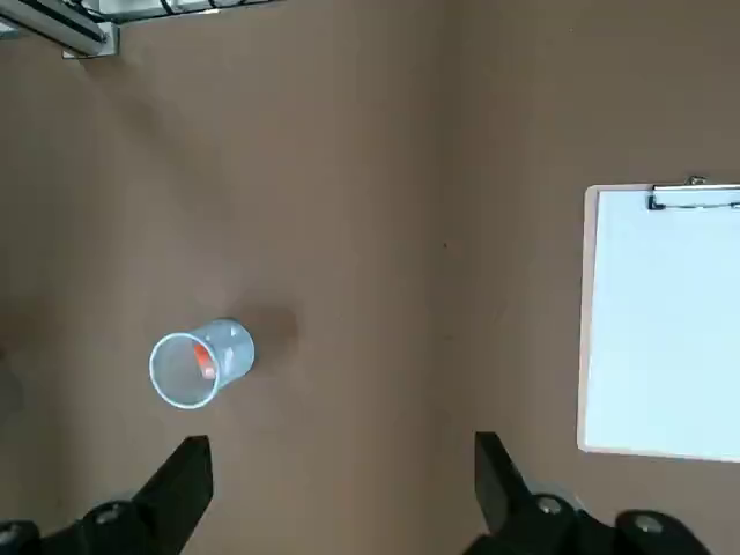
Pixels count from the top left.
### Measure the sideways offset of the orange pencil from the jaws.
[1] right by 20.0 cm
[2] left by 20.0 cm
2

### Along the tool's pointing axis, how far past the tip is the orange pencil?
[1] 11.4 cm
[2] 21.0 cm
[3] 38.8 cm
[4] 71.7 cm
3

